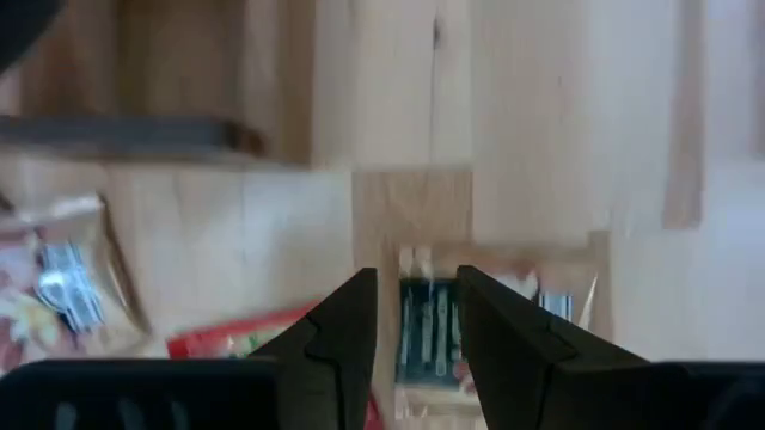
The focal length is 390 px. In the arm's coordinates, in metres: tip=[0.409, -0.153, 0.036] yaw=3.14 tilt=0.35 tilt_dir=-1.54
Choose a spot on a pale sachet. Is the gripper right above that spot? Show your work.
Pale sachet: pixel (429, 337)
Spot straight below the gripper: (413, 269)
Error right in the picture ≈ 0.006 m
Error up in the picture ≈ -0.026 m
Picture right, in the arm's axes = (cos(yaw), sin(yaw)) = (cos(3.14), sin(3.14)) = (-1.000, 0.002)
Picture up, in the arm's axes = (-sin(yaw), cos(yaw)) = (-0.002, -1.000)
Move = error right * picture right + error up * picture up = 0.006 * (-1.000, 0.002) + (-0.026) * (-0.002, -1.000) = (-0.006, 0.026) m
Goal = tip + move = (0.409, -0.153) + (-0.006, 0.026) = (0.403, -0.127) m
Length of the move = sqrt((-0.006)^2 + 0.026^2) = 0.027 m
Lined up (within 0.02 m)? 0.027 >= 0.02, so no
